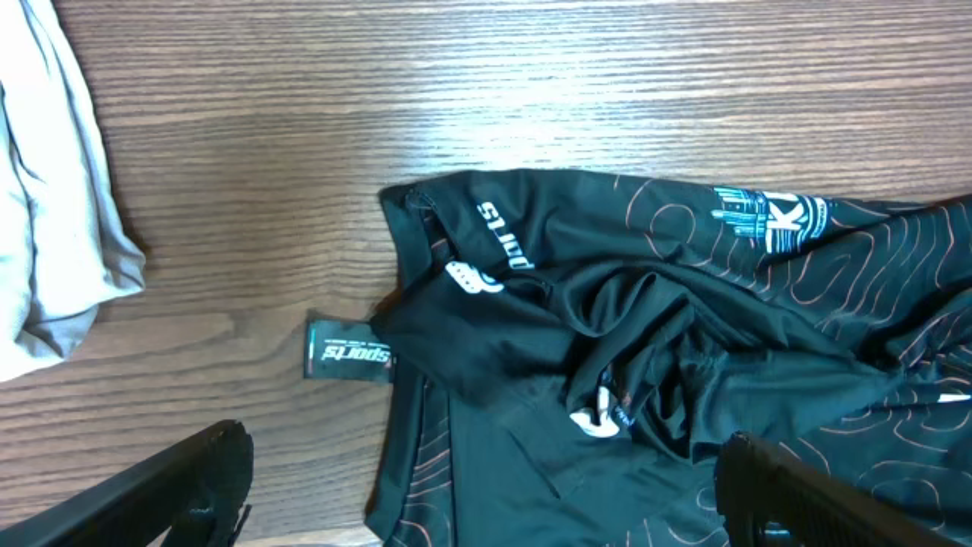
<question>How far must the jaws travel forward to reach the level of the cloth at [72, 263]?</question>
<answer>Around 10.1 cm</answer>
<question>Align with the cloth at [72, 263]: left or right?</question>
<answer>Left</answer>
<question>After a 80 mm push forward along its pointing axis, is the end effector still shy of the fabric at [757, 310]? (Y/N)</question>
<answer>Y</answer>
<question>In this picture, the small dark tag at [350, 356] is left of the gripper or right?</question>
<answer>Left</answer>
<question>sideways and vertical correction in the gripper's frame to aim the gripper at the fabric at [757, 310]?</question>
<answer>Right 14.2 cm / down 5.8 cm</answer>
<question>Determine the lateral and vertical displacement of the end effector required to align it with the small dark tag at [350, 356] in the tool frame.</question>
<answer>Left 6.8 cm / down 7.2 cm</answer>
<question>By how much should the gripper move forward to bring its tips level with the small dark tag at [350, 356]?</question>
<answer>Around 13.2 cm</answer>
